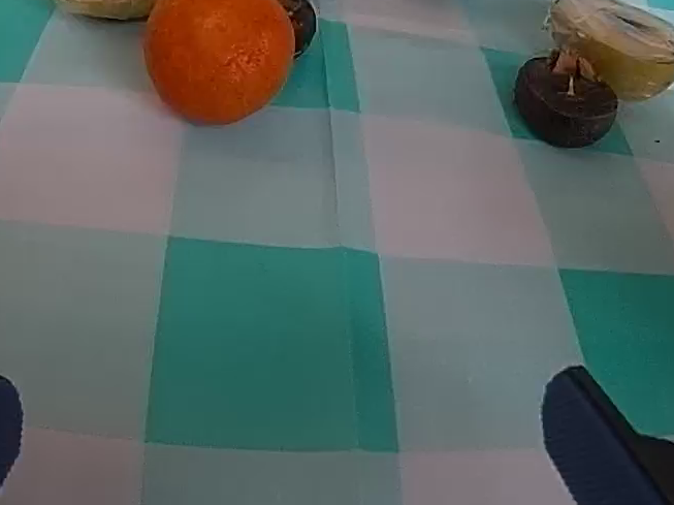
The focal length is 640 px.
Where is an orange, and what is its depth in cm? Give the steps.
Location: (221, 48)
Edge pixels: (145, 24), (289, 71)
Apparent span = √((289 − 145)² + (71 − 24)²) = 151 px
Real span ≈ 4.3 cm
Distance = focal length × real span / apparent span = 640 × 4.3 / 151 = 18.2 cm
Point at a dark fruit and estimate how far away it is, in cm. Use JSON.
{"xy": [564, 101], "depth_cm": 20.9}
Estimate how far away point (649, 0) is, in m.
0.292
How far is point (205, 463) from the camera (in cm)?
12.7
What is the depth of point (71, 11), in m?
0.212
